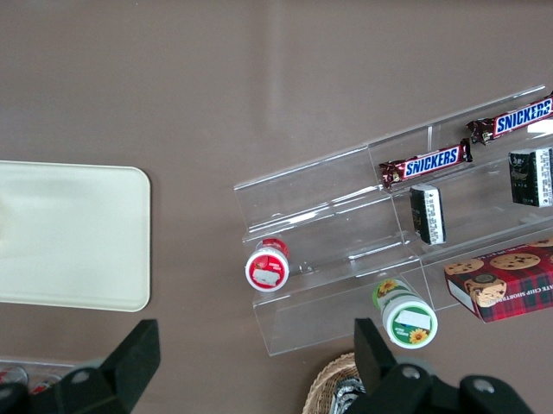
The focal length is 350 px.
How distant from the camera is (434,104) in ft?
1.810

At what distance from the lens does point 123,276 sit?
0.616 metres

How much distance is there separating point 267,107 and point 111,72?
0.268m

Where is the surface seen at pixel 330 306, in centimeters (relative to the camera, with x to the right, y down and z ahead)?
(7.5, 15.8, 53.0)

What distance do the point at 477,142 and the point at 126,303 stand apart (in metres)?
0.645

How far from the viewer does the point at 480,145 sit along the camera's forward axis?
1.736 ft

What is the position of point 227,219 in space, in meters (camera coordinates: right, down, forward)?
(-0.093, 0.026, 0.593)

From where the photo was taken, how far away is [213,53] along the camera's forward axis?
0.560 m

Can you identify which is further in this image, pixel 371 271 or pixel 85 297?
pixel 85 297

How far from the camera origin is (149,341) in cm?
13.1

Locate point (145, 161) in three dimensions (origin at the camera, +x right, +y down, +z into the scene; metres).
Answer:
(-0.234, -0.074, 0.591)

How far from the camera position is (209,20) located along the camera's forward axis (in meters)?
0.555

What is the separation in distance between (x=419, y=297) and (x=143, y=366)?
30.5cm

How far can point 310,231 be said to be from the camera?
1.912 ft

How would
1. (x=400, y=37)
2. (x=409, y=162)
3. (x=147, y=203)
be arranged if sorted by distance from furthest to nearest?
1. (x=147, y=203)
2. (x=400, y=37)
3. (x=409, y=162)

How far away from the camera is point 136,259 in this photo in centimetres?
61.0

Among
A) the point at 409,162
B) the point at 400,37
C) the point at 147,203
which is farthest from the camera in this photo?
the point at 147,203

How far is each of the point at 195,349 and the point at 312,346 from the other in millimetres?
212

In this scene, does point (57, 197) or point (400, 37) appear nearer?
point (400, 37)

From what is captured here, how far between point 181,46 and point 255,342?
1.722 feet

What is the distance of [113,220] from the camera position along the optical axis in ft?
1.987

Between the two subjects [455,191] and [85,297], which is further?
[85,297]

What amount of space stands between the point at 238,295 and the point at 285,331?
132mm
